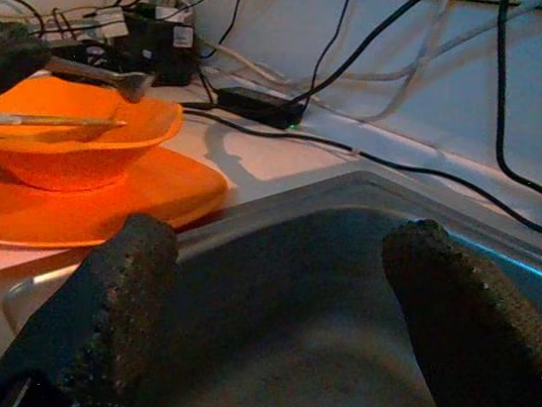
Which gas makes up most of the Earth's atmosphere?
Nitrogen

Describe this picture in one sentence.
Two dark gripper fingers reach over a grey basin, beside an orange bowl on an orange plate and a pale counter with black and white cables against the wall.

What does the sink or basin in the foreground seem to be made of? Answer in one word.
Metal

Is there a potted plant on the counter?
No, there isn't.

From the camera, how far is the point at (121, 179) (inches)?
The depth at the point at (121, 179) is 14 inches.

